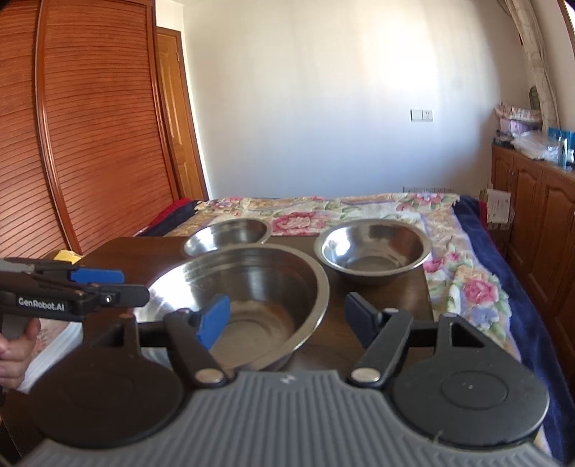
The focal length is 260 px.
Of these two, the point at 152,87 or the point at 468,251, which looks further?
the point at 152,87

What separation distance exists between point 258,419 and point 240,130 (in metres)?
2.343

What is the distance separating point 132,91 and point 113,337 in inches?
56.03

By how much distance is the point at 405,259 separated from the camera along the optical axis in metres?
0.285

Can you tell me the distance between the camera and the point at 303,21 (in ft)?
5.165

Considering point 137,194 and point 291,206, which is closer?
point 137,194

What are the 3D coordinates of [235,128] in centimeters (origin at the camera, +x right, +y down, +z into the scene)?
(-47.0, -93.8, 215.4)

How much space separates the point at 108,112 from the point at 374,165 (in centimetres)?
178.8

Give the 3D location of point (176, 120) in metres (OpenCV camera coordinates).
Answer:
(-0.982, -1.016, 2.026)

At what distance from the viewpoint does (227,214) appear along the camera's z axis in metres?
1.364

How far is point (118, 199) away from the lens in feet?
3.425

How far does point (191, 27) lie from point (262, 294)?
273.9 cm

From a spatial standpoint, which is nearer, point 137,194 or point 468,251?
point 468,251

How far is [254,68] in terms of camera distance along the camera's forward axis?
1.868 metres

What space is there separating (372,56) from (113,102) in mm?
1715

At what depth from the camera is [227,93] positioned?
203.3 centimetres

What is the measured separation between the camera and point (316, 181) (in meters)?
2.131

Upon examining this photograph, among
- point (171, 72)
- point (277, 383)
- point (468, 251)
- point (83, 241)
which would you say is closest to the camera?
point (277, 383)

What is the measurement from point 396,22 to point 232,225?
2044mm

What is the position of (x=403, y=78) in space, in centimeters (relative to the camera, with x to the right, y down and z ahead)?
(82.8, -115.0, 156.4)

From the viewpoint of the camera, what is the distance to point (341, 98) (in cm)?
178.3

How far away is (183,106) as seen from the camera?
205.6cm

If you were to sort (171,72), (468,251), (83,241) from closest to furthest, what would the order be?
(468,251), (83,241), (171,72)
